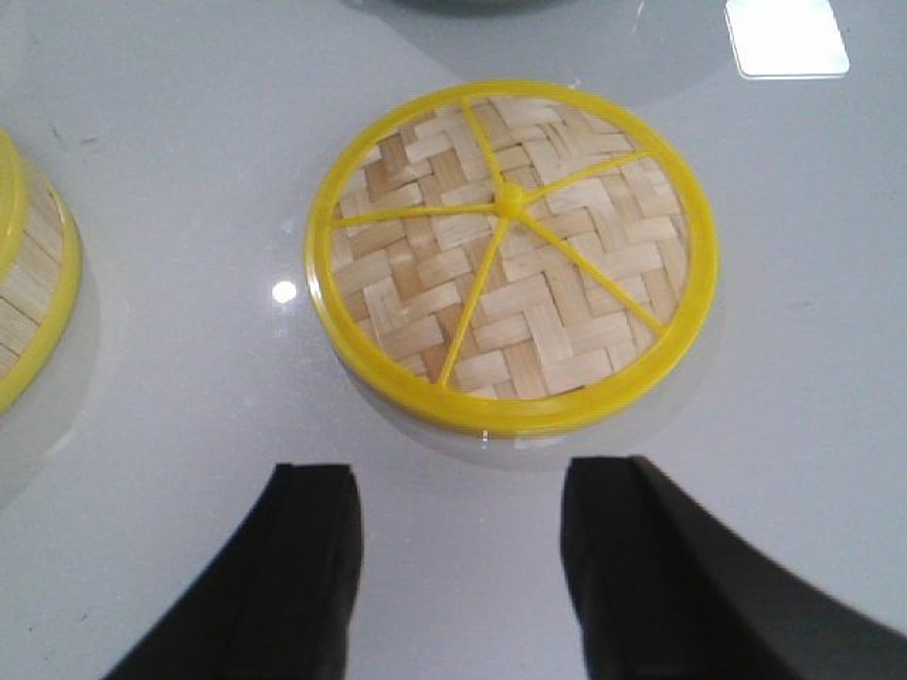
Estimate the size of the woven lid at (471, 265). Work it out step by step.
Physical size ≈ 21.5 cm
Edges: (314, 297), (710, 218)
Apparent size = √((710 − 314)² + (297 − 218)²) = 404 px
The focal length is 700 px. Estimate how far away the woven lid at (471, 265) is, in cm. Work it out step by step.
Distance = focal length × physical size / apparent size = 700 × 21.5 / 404 = 37.3 cm
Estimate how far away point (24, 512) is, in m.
0.333
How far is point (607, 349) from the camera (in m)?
0.339
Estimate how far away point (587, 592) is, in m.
0.098
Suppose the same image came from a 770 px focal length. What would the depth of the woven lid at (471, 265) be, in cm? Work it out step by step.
Distance = focal length × physical size / apparent size = 770 × 21.5 / 404 = 41.0 cm
